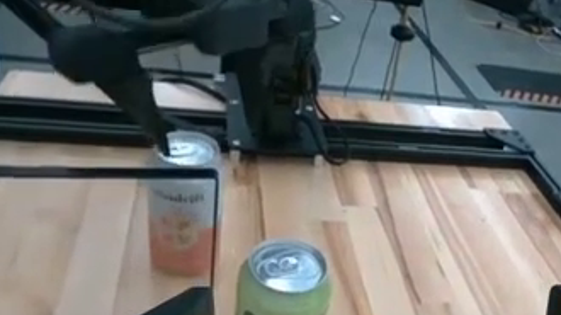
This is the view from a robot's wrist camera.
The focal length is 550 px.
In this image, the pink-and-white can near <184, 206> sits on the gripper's left.
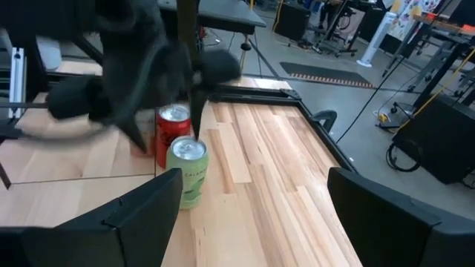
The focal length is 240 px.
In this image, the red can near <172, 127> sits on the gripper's left.
